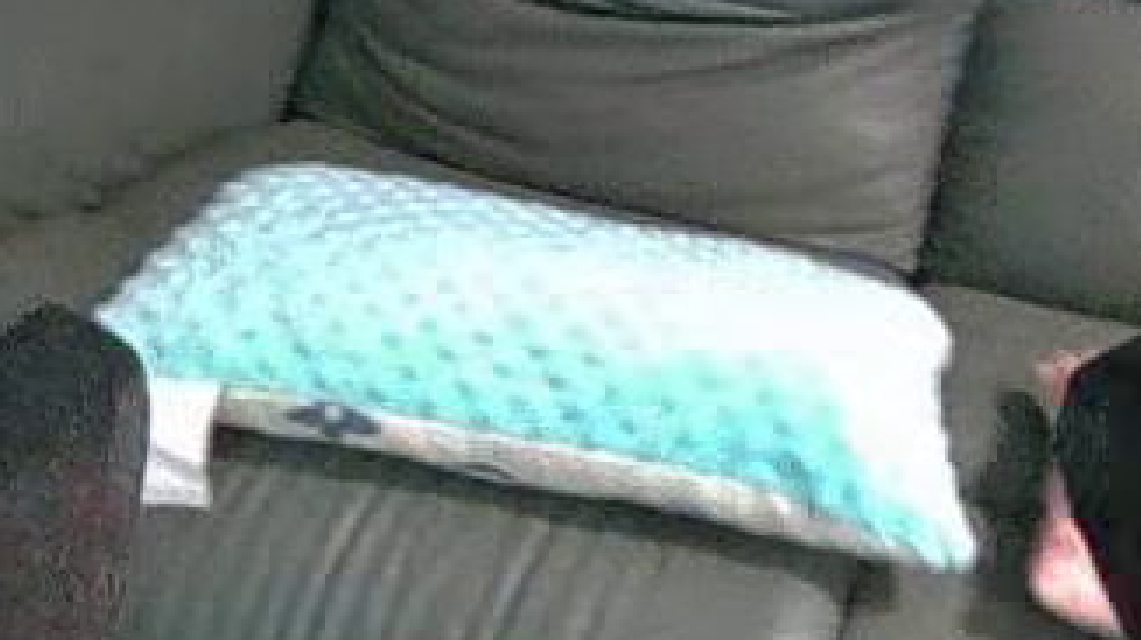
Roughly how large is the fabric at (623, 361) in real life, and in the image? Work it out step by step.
Physical size: about 41.9 cm
Edges: (148, 264), (940, 426)
Size in the image = sqrt((940 - 148)^2 + (426 - 264)^2) = 808 px
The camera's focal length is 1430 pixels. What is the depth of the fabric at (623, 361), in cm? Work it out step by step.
Distance from the camera = focal length * physical size / size in the image = 1430 * 41.9 / 808 = 74.2 cm
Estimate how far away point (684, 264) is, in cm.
77.7
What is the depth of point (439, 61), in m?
1.100
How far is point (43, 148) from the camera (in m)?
0.921
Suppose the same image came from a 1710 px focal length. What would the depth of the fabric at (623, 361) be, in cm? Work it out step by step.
Distance from the camera = focal length * physical size / size in the image = 1710 * 41.9 / 808 = 88.7 cm
